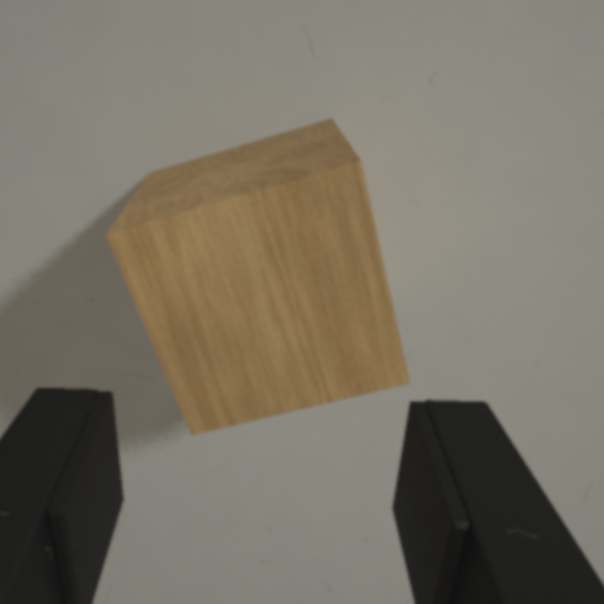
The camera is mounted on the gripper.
[request] Along the gripper frame's vertical axis, how far is the block seen at (262, 279) from where the gripper points?
[reply] Offset is 1.9 cm up.
[request] how much further does the gripper need to advance to be level with the block seen at (262, 279)
[reply] Still 2.1 cm.
